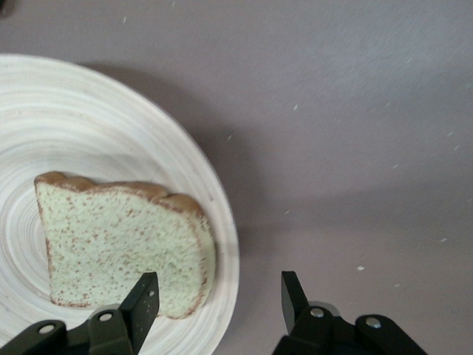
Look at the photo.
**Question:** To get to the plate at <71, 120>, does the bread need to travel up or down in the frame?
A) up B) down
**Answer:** A)

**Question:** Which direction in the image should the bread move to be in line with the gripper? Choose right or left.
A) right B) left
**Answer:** A)

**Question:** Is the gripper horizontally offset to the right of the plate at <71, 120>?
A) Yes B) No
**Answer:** A)

